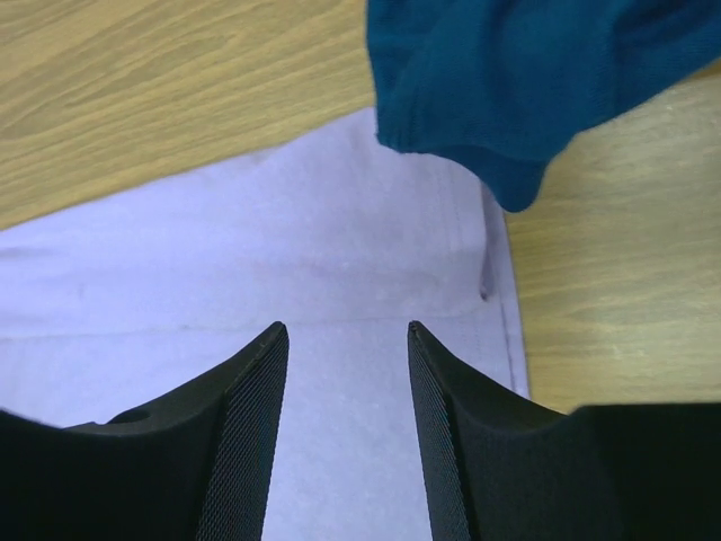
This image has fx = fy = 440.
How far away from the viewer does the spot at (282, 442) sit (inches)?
11.0 inches, roughly.

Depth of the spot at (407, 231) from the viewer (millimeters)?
Depth: 216 millimeters.

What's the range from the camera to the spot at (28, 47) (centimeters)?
27.9 centimeters, roughly.

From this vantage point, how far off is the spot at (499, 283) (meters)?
0.207 meters.

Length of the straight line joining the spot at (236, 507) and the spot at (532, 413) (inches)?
Roughly 2.4 inches in a straight line.

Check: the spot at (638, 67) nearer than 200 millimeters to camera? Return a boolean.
True

